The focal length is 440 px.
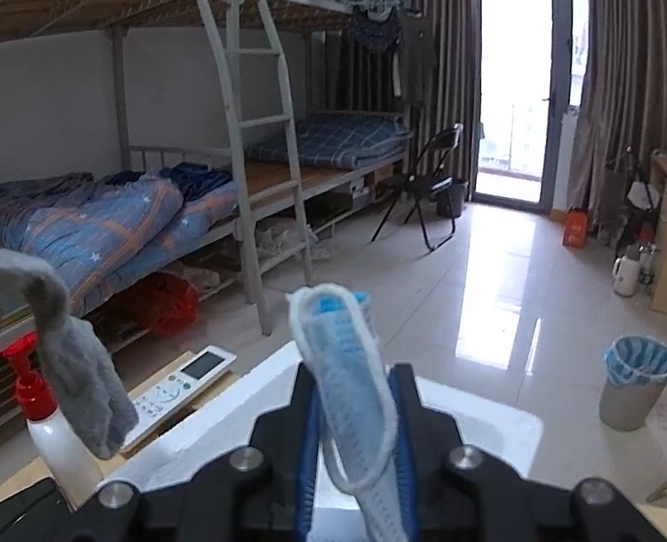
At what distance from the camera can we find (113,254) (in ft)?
4.05

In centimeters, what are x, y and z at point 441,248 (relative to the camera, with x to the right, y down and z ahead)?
(68.7, -14.3, 270.2)

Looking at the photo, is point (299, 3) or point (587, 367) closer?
point (587, 367)

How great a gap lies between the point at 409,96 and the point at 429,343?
2084 millimetres

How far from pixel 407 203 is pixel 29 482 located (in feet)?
10.72

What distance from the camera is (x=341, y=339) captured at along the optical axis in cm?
11.0

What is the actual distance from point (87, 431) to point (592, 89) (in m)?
3.47

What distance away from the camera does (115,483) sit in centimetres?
6.8

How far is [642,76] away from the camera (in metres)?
2.32

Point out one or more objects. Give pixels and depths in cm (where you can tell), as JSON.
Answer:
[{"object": "black phone", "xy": [6, 533]}, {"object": "folded blue face mask", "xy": [354, 405], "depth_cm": 10.4}, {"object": "white remote", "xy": [183, 391], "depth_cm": 45.0}, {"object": "white foam box", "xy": [488, 426], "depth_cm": 21.8}]

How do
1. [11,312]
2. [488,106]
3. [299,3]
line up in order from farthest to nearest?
1. [488,106]
2. [299,3]
3. [11,312]

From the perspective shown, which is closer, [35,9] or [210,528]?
[210,528]

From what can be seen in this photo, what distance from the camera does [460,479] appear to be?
72 mm

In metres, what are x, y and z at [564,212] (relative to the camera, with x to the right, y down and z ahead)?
(1.866, -0.473, 3.145)

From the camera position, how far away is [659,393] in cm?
111.3

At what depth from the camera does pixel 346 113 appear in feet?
11.38

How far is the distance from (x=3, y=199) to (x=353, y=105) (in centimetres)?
295.8

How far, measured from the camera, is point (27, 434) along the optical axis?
1209 mm
